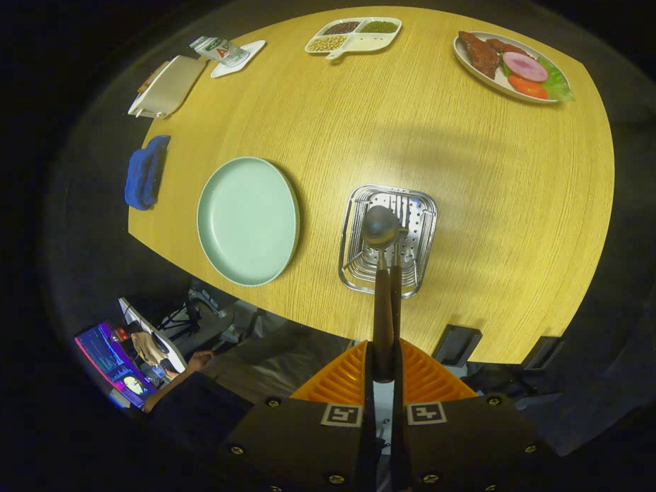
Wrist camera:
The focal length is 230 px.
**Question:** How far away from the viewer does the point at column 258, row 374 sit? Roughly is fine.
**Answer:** The point at column 258, row 374 sits 17 inches from the camera.

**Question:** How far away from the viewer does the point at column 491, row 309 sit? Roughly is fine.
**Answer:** The point at column 491, row 309 sits 10 inches from the camera.

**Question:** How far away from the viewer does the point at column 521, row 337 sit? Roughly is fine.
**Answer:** The point at column 521, row 337 sits 9 inches from the camera.

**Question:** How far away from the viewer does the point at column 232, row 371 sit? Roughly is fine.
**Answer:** The point at column 232, row 371 sits 16 inches from the camera.

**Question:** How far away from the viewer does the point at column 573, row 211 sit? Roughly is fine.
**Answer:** The point at column 573, row 211 sits 7 inches from the camera.

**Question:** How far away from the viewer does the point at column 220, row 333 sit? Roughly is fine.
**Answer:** The point at column 220, row 333 sits 58 inches from the camera.

